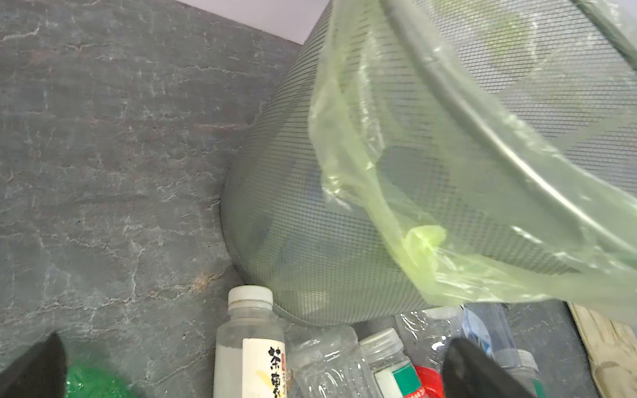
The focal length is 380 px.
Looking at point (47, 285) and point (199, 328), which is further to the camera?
point (199, 328)

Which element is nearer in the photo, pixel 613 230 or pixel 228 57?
pixel 613 230

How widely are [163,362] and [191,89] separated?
28.3cm

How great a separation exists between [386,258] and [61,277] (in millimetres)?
259

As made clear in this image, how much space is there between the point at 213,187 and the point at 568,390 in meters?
0.512

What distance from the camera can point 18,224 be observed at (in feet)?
0.940

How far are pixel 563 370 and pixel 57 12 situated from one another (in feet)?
2.513

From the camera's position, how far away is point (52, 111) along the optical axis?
335mm

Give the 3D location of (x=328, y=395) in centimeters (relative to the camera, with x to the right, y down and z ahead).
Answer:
(0.3, 14.9, 34.5)

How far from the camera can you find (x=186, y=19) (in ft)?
1.574

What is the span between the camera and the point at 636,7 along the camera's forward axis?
2.119ft

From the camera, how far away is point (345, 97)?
203 millimetres

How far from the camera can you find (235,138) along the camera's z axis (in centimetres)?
45.0

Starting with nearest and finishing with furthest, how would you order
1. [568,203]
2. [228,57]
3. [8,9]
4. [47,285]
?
[568,203]
[47,285]
[8,9]
[228,57]

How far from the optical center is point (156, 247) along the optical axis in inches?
13.71

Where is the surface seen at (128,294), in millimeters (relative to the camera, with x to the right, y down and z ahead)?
(-168, 78, 320)

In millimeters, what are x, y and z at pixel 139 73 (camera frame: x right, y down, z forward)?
(-211, -138, 407)

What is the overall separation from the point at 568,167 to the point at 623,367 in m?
0.623

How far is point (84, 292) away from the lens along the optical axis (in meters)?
0.300

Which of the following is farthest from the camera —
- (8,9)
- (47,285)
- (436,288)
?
(8,9)

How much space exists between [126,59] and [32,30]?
0.103m

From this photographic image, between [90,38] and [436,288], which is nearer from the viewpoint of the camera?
[436,288]

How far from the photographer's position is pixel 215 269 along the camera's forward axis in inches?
14.80
